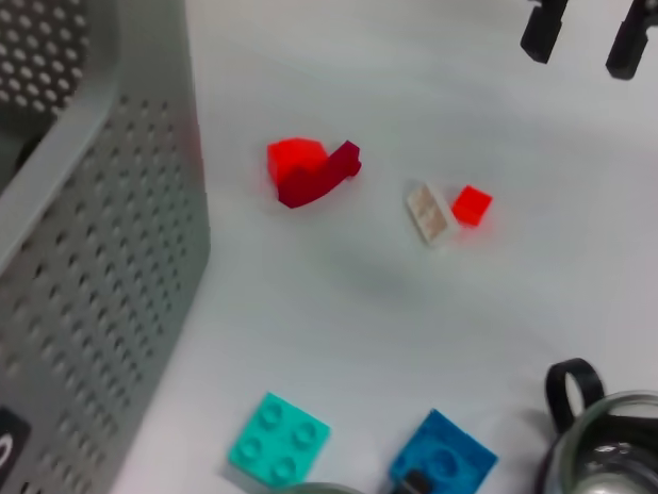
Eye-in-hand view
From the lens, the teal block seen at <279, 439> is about 10.4in away.
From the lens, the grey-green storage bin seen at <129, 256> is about 8.4in away.
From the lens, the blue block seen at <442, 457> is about 10.3in away.
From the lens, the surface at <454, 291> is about 12.5in away.
